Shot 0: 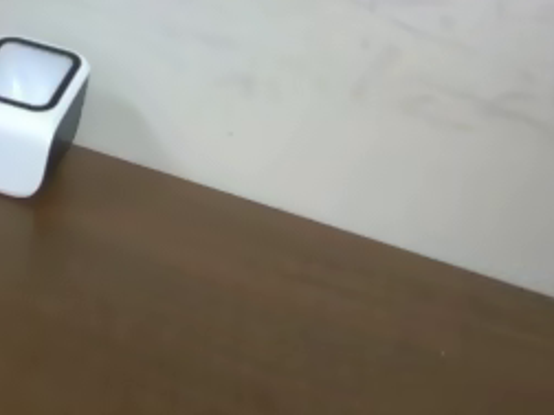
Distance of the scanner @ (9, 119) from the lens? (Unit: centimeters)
49.9

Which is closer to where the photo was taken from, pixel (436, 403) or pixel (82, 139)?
pixel (436, 403)

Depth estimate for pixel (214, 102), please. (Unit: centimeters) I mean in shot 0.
61.9

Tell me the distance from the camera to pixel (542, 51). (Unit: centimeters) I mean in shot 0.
58.3

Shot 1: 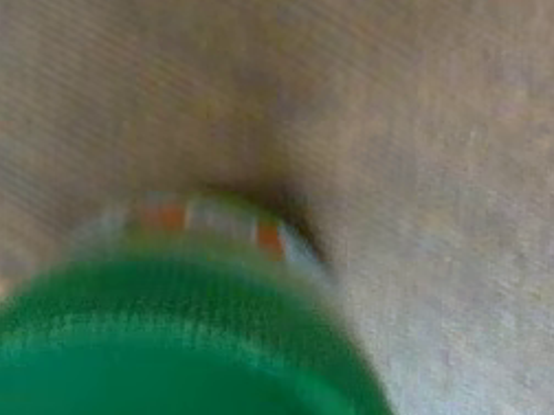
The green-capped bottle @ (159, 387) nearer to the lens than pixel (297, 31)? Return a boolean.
True

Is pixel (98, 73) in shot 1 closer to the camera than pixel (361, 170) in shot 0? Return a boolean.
True

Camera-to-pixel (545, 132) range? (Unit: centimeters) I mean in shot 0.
60.6

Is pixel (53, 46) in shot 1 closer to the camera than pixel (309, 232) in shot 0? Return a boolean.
True

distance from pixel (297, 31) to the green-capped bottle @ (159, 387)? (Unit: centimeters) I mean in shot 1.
9.4

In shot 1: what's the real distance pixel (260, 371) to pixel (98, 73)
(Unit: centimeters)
9.4

